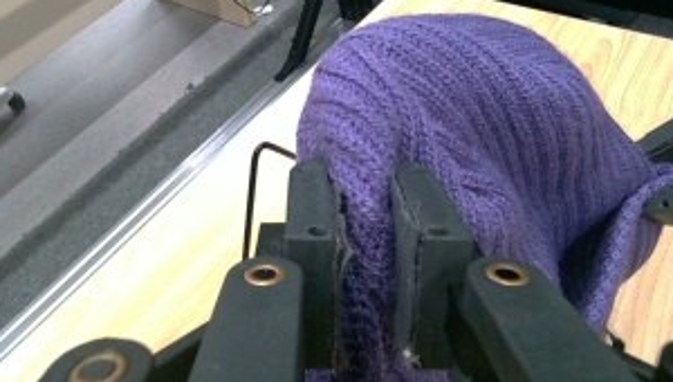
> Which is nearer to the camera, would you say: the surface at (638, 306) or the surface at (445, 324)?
the surface at (445, 324)
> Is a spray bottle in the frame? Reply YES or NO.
NO
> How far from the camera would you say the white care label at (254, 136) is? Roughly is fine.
not found
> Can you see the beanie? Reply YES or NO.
YES
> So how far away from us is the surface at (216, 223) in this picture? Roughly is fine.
42 cm
